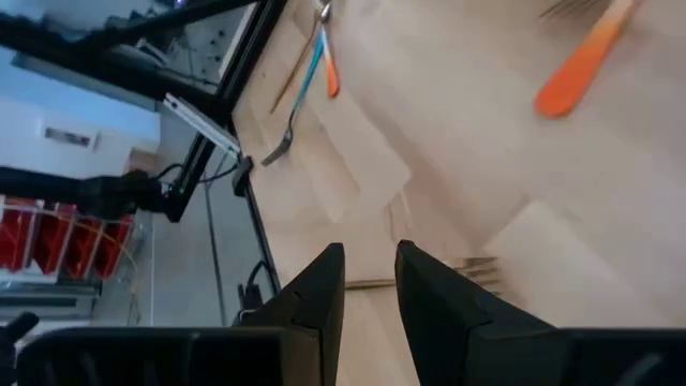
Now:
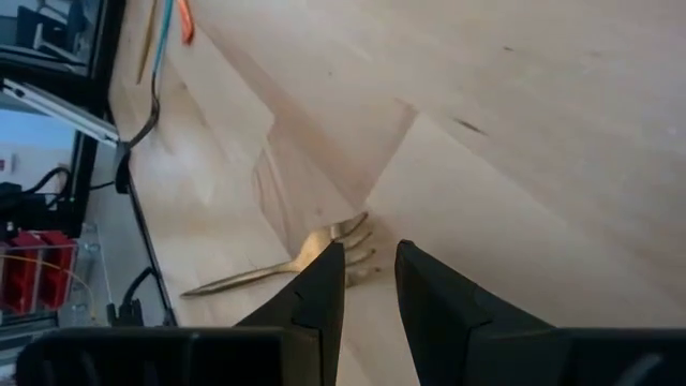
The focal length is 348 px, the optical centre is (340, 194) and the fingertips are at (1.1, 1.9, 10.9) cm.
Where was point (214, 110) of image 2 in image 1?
[352, 156]
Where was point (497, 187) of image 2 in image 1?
[589, 259]
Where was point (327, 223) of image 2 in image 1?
[449, 257]
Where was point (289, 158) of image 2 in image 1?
[422, 206]
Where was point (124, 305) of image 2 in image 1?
[249, 286]
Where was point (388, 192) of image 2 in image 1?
[504, 245]
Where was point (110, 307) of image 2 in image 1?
[240, 286]
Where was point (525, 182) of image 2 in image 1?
[609, 261]
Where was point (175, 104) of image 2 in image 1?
[309, 140]
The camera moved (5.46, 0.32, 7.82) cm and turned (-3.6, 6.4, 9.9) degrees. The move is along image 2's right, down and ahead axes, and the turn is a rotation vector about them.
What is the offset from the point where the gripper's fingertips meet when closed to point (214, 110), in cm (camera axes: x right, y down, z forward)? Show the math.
In image 1: (352, 156)
Lens distortion: small
Corrected for the turn = (352, 156) rotated by (3.6, -6.4, -9.9) degrees = (304, 135)
Shift in x = 304 - 214 = 90 px
Pixels from centre = 304 - 340 = -36 px
Depth = (focal length * move right - pixels from centre * move ahead) / shift = (348 * 5.46 - (-36) * 7.82) / 90 = (1900.08 - (-281.52)) / 90 = 2181.6 / 90 = 24.2 cm
Right of the camera = (x - centre x) * depth / focal length = (214 - 340) * 24.2 / 348 = -8.8 cm
Down from the camera = (y - centre y) * depth / focal length = (110 - 194) * 24.2 / 348 = -5.8 cm
Offset = (right, down, depth) - fingertips = (-8.8, -5.8, 24.2) - (1.1, 1.9, 10.9) = (-9.9, -7.7, 13.3) cm
If I closed now, would that point be between the fingertips? no
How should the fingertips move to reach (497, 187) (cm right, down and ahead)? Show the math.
In image 1: (589, 259)
Lens distortion: too large to triangulate
Estimated depth: about 9.8 cm
Right of the camera = (x - centre x) * depth / focal length = (497 - 340) * 9.8 / 348 = 4.4 cm
Down from the camera = (y - centre y) * depth / focal length = (187 - 194) * 9.8 / 348 = -0.2 cm
Offset = (right, down, depth) - fingertips = (4.4, -0.2, 9.8) - (1.1, 1.9, 10.9) = (3.3, -2.1, -1.1) cm
If I closed now, would that point be between the fingertips? no
